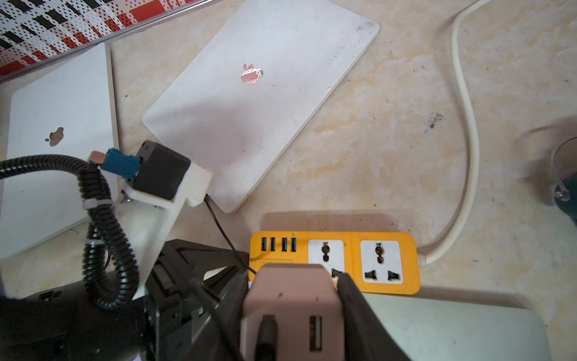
Say which is nearer to the lens: pixel [146, 75] or pixel [514, 291]. Tell me briefly.
The closer one is pixel [514, 291].

Check: pixel [343, 120] nearer than 200 millimeters to camera? (yes/no)
no

More than 100 millimeters between the camera and pixel [474, 253]? (yes/no)
yes

Is pixel [461, 292] nearer to the point the photo was taken from than pixel [264, 298]? (yes/no)
no

Could you work out the distance between pixel [343, 120] and pixel [461, 292] (mm)? No need to be exact. Tell me briefly.
Approximately 206 millimeters.

What's the depth of pixel [316, 279] in this frame (mm)? No need to be exact. Tell me briefly.
91 millimeters or so.

What distance separates pixel [264, 298] from pixel [146, 75] (mm)? No need to be exact. Tell me briefly.
roughly 422 millimeters

Let me check the distance from pixel [514, 291] to pixel [316, 279]. (Unit: mm) No need to be exact. Tell me briefly.
Around 220 millimeters, point to point.

